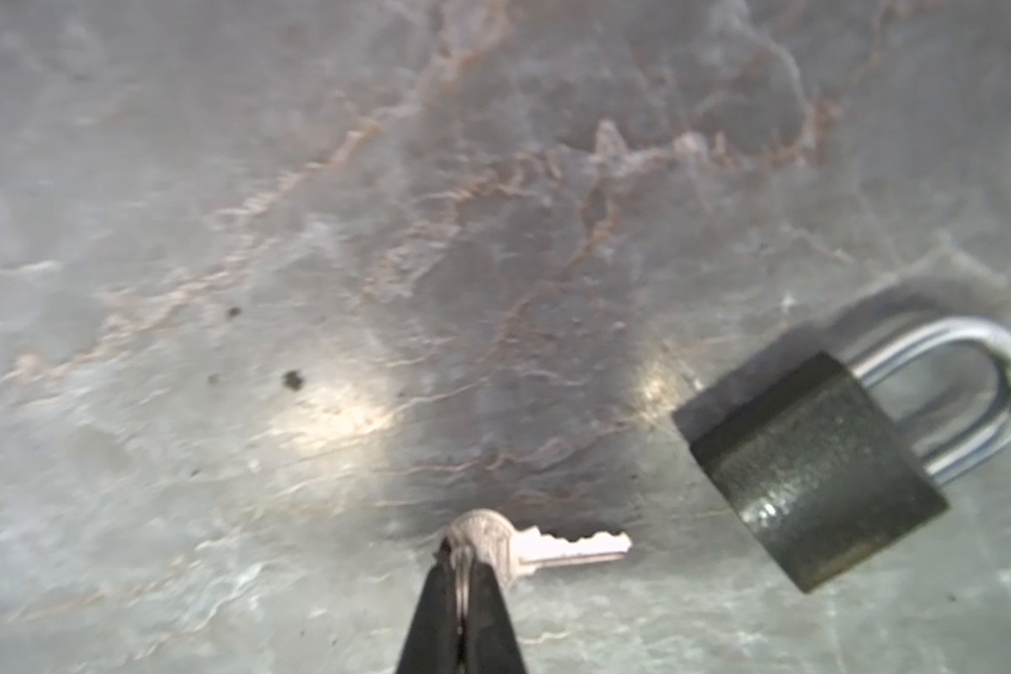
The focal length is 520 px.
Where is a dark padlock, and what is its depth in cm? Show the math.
Pixel: (811, 463)
Endpoints: (827, 354), (939, 513)
Apparent size = √((939 − 827)² + (513 − 354)²) = 194 px
Actual size ≈ 3.1 cm
Depth = focal length × actual size ÷ apparent size = 520 × 3.1 ÷ 194 = 8.3 cm
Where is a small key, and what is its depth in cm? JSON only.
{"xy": [513, 550], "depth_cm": 10.9}
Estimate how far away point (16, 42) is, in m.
0.095
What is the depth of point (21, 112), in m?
0.098
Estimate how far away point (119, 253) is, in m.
0.103
